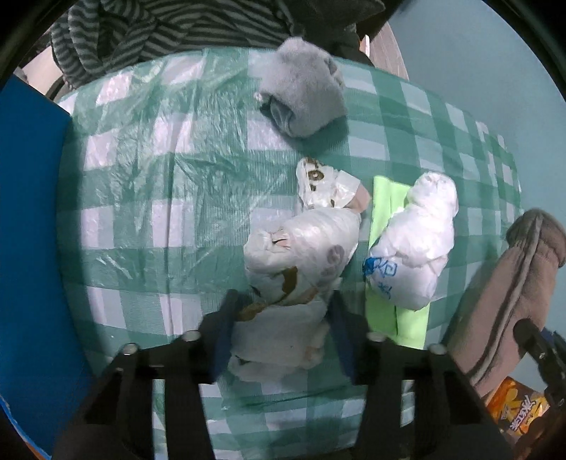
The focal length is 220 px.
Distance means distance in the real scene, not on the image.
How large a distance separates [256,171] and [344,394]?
0.190m

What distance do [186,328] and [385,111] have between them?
0.224m

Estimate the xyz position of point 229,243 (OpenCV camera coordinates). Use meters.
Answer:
(-0.032, 0.003, 0.129)

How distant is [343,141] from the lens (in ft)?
0.452

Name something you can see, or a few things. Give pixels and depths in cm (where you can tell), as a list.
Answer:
- light green cloth [403, 318]: 14.4 cm
- snack packet [519, 413]
- rolled grey sock [304, 99]: 9.4 cm

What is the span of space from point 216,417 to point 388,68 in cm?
100.3

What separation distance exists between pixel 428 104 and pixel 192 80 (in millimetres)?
219

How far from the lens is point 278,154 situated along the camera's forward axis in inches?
5.16

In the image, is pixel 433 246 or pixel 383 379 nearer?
pixel 383 379

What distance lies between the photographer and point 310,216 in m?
0.097

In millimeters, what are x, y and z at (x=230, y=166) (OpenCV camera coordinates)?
(-32, -45, 127)

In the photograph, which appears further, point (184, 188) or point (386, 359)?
point (184, 188)

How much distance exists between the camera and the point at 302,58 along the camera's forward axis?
7.9 centimetres

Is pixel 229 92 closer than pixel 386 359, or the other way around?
pixel 386 359

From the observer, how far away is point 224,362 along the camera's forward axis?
0.078 meters

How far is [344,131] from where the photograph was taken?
137 mm

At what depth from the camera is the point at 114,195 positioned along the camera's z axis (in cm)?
11.5

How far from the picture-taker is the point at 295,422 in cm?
14.1
